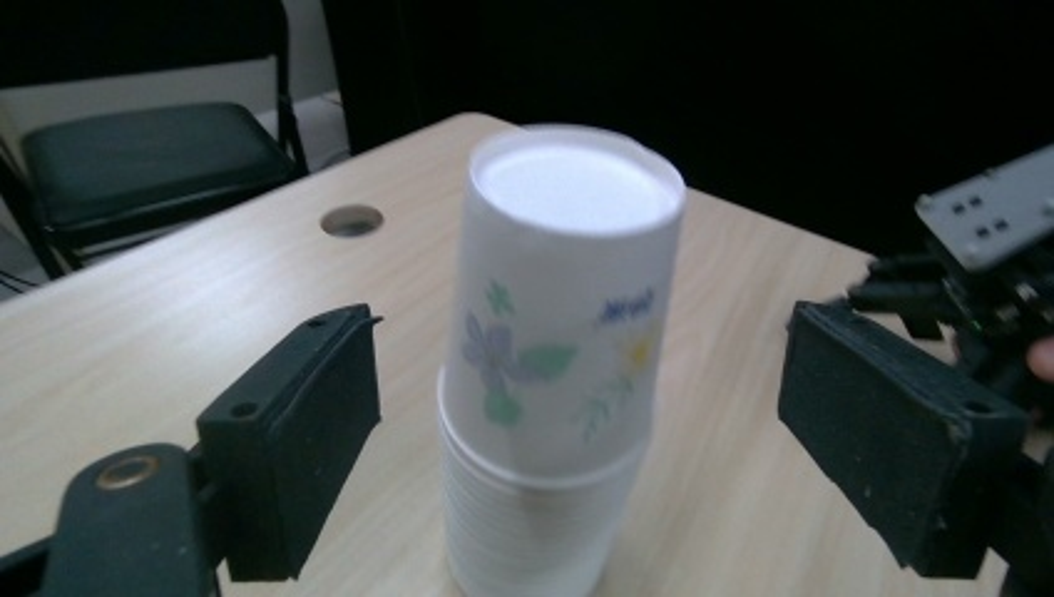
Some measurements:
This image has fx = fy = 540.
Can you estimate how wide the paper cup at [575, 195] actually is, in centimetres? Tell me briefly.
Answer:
The paper cup at [575, 195] measures 5.3 cm across.
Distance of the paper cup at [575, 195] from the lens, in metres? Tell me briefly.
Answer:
From the viewpoint of this photo, the paper cup at [575, 195] is 0.137 m away.
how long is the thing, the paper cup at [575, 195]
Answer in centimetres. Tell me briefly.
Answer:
Along its longest axis, the paper cup at [575, 195] measures 10.5 cm.
